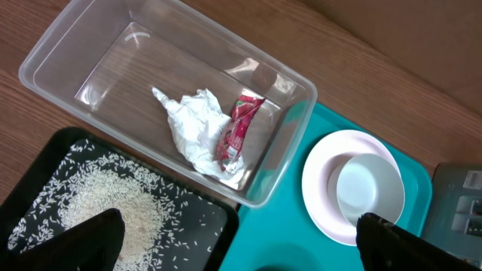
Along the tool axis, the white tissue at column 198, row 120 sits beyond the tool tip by 250 mm.
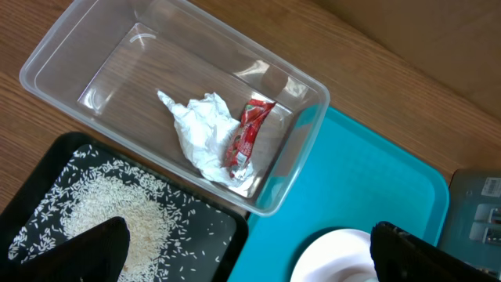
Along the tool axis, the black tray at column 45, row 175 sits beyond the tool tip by 201 mm.
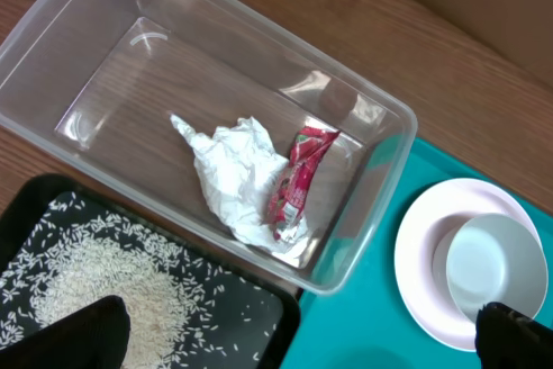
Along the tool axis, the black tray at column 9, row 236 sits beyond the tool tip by 202 mm.
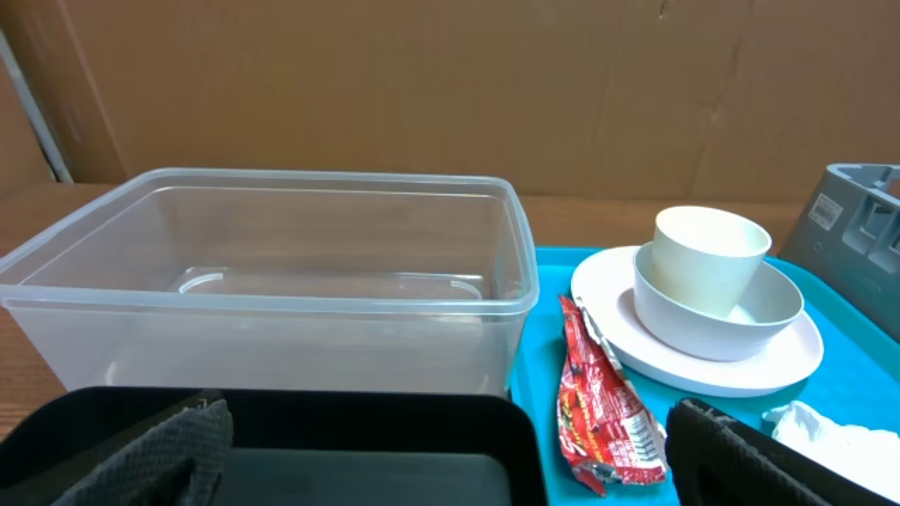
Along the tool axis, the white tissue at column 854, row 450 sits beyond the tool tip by 101 mm.
